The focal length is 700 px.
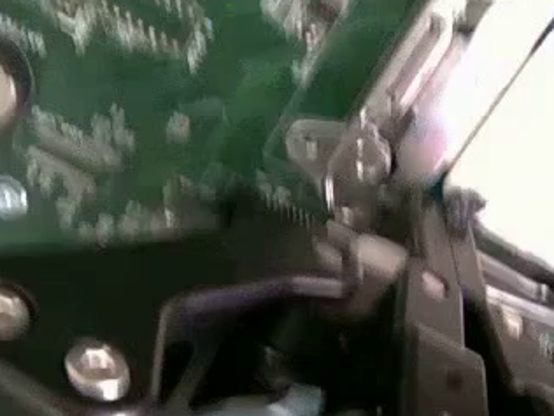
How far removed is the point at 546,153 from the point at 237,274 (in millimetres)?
76

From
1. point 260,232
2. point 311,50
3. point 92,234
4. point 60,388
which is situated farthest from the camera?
point 92,234

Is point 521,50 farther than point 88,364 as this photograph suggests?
Yes

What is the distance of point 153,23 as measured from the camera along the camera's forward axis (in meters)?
0.148

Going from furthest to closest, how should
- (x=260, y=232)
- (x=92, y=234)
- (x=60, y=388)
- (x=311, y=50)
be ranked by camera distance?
(x=92, y=234)
(x=311, y=50)
(x=260, y=232)
(x=60, y=388)

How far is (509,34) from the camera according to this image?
0.130m

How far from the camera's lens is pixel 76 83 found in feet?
0.509

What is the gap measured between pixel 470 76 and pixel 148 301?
8.2 cm

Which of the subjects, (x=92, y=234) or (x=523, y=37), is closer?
(x=523, y=37)

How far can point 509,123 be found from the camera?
0.137 m

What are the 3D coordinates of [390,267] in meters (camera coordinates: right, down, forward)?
(0.020, 0.011, 0.122)

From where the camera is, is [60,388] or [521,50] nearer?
[60,388]

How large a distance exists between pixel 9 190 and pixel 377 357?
0.102m

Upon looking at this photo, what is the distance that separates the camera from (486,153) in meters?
0.140

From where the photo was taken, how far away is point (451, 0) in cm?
13.2

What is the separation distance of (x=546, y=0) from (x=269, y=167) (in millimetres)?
66

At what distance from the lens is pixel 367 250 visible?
12.6cm

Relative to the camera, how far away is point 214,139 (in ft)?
0.512

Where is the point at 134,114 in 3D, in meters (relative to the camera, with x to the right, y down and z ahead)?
(-0.030, -0.019, 0.156)

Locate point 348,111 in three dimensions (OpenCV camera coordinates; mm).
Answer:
(15, -20, 150)

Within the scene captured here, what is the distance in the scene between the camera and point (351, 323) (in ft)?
0.356

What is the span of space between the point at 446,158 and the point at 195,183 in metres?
0.056

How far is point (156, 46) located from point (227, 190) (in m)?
0.033
